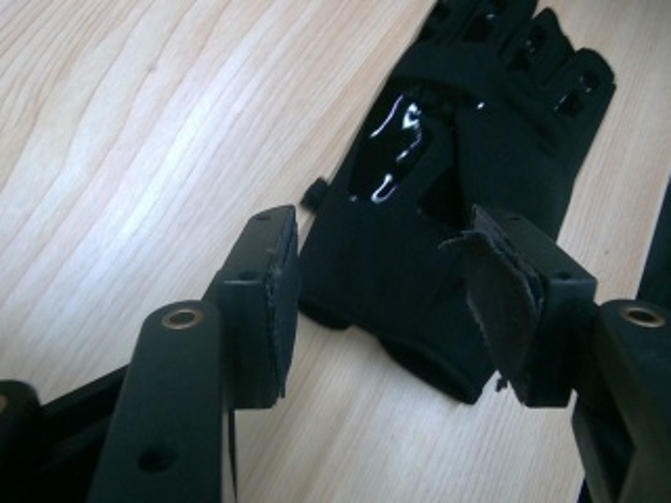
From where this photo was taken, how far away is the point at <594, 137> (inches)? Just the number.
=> 8.3
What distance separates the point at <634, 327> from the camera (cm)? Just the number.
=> 6.7
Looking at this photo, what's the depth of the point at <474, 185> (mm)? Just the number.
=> 182
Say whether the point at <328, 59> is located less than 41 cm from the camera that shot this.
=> Yes.
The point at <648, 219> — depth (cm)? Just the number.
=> 20.9
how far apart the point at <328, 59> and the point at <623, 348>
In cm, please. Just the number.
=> 18.9
